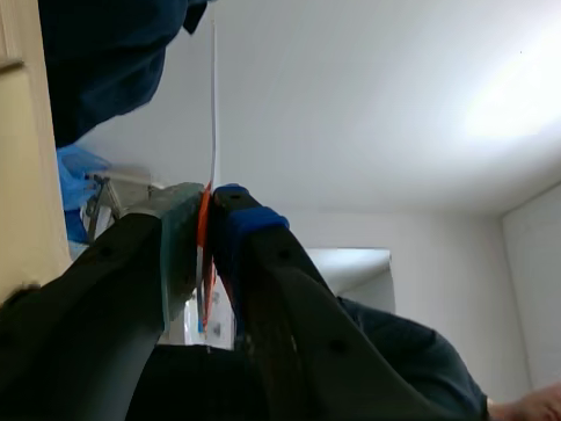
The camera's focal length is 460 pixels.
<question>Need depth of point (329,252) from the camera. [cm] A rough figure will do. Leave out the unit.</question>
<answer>254</answer>
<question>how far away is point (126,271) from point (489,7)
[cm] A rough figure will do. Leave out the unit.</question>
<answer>133</answer>
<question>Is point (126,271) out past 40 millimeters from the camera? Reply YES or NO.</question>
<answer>YES.</answer>
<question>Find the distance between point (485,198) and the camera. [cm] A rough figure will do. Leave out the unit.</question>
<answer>231</answer>
